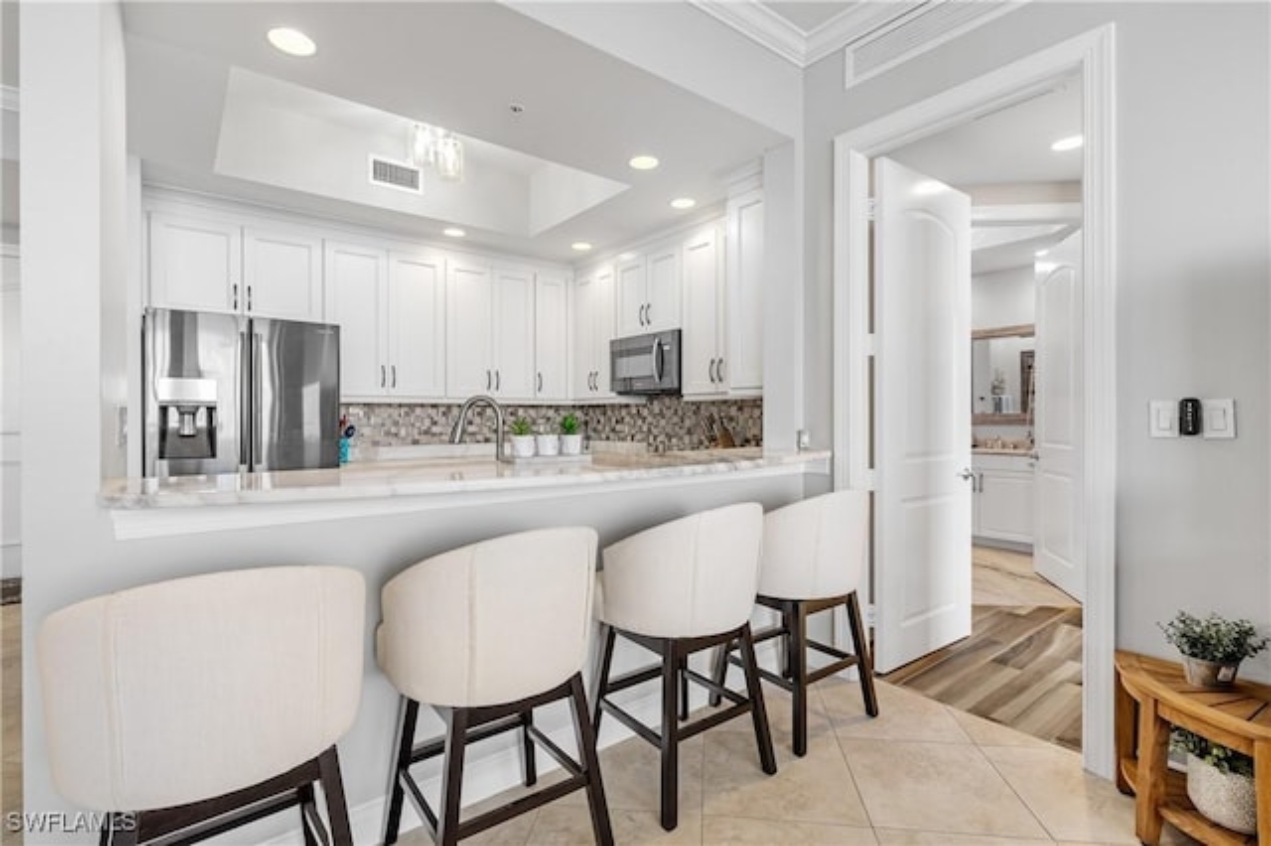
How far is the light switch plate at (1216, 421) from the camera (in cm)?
175.3
